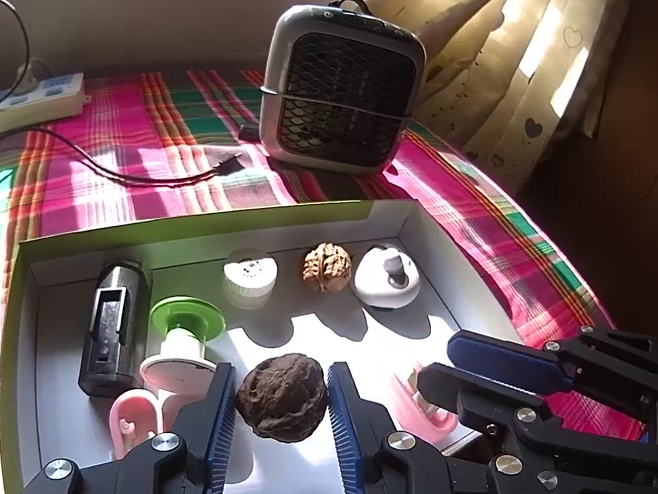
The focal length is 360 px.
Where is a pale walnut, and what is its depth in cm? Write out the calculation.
Pixel: (327, 267)
Endpoints: (302, 267), (351, 267)
Size in pixels = 351 - 302 = 49 px
Physical size: about 2.6 cm
Depth = focal length * physical size / size in pixels = 360 * 2.6 / 49 = 19.1 cm
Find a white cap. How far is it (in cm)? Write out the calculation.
Pixel: (250, 275)
Endpoints: (223, 280), (276, 280)
Size in pixels = 276 - 223 = 53 px
Physical size: about 2.6 cm
Depth = focal length * physical size / size in pixels = 360 * 2.6 / 53 = 17.7 cm
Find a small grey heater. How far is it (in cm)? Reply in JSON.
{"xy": [339, 87], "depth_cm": 23.1}
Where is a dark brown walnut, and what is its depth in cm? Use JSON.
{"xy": [283, 397], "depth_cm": 10.2}
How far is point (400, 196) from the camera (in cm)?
28.9
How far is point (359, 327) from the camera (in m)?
0.191
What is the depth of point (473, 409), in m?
0.108
